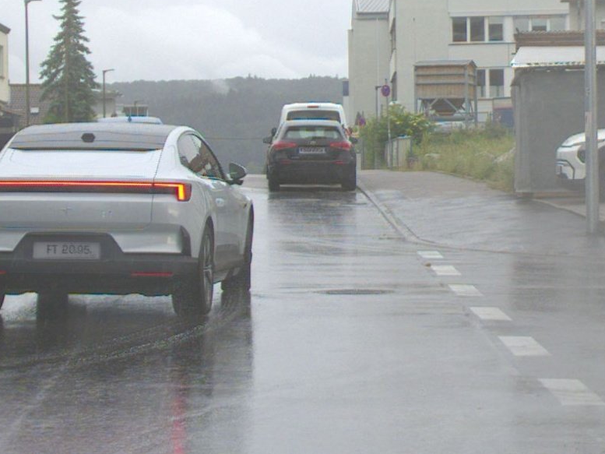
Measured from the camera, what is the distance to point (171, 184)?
20512mm

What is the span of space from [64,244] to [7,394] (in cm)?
124

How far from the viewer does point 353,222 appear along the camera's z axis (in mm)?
53773

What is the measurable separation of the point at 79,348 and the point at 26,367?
43 centimetres

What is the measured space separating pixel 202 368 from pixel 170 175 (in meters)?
1.49

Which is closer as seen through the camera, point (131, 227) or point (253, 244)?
point (131, 227)

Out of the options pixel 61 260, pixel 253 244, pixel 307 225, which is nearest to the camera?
pixel 61 260

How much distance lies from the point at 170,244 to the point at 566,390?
5.30 m

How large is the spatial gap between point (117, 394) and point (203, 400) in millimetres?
657

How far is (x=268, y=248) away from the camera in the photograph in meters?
23.8

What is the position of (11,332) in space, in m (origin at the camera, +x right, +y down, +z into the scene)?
(-2.30, 0.83, 21.14)

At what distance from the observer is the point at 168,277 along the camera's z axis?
2040cm

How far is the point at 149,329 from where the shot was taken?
2029cm

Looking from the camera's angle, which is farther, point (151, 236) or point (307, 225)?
point (307, 225)

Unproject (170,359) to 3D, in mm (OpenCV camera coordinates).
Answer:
(-1012, 1008, 20451)

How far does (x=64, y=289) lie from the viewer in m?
20.3

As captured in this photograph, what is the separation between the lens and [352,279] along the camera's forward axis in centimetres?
5391

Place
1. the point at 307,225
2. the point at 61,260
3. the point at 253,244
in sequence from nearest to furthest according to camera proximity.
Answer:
the point at 61,260 < the point at 253,244 < the point at 307,225

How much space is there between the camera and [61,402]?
20.4 m

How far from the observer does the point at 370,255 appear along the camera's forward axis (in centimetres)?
5375

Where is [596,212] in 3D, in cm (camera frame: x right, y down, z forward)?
(399, -19, 3616)

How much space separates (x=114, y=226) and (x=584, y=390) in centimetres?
550
